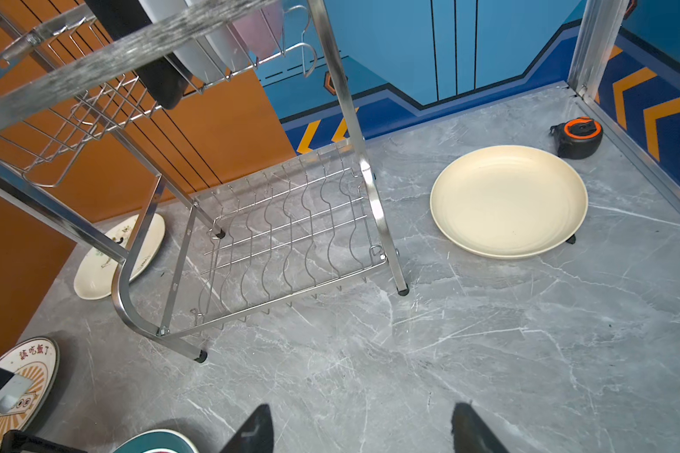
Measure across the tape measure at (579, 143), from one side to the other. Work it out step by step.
Actual span ≈ 5.7 cm
Edge pixels: (572, 119), (584, 157)
Span in pixels = √((584 - 572)² + (157 - 119)²) = 40 px
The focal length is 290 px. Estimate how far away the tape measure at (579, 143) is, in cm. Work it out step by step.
Depth = focal length · actual span / span in pixels = 290 · 5.7 / 40 = 41.3 cm
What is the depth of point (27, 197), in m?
0.28
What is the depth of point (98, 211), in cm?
75.4
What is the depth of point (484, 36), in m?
0.52
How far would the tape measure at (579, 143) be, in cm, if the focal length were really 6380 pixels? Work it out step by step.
Depth = focal length · actual span / span in pixels = 6380 · 5.7 / 40 = 909.1 cm
